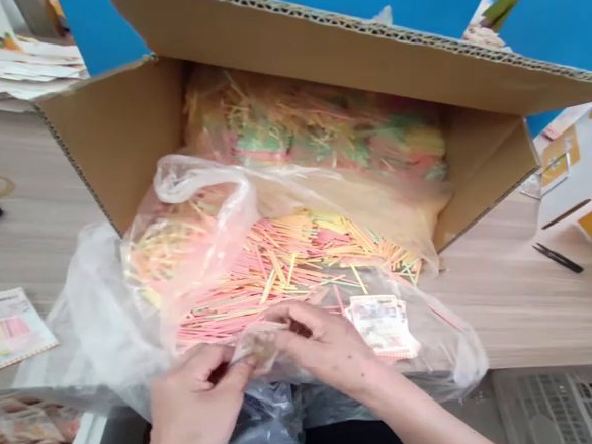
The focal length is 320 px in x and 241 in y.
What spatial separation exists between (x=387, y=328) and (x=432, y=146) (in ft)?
1.280

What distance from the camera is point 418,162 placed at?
0.522m

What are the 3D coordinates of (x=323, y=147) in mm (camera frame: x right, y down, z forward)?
(40, -131, 455)

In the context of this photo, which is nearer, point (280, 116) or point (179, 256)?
point (179, 256)

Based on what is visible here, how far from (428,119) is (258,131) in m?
0.281

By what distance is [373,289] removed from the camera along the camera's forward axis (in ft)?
1.412

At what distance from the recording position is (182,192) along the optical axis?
0.326 metres

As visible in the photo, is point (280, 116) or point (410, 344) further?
point (280, 116)

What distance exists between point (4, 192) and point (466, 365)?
69.8 centimetres

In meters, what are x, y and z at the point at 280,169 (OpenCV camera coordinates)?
(-0.014, -0.071, 0.360)

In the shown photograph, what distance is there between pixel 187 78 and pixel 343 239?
0.325 m

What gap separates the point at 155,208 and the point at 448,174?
0.421 meters

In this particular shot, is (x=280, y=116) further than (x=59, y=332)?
Yes

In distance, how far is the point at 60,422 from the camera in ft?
1.295

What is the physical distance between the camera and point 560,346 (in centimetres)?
40.5

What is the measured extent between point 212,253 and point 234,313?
0.117 m

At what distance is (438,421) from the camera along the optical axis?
21.4 cm

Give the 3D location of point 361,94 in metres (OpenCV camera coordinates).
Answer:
(0.100, -0.244, 0.501)

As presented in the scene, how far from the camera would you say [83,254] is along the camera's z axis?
368mm

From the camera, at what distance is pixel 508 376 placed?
855 millimetres

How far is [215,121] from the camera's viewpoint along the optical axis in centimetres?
42.7
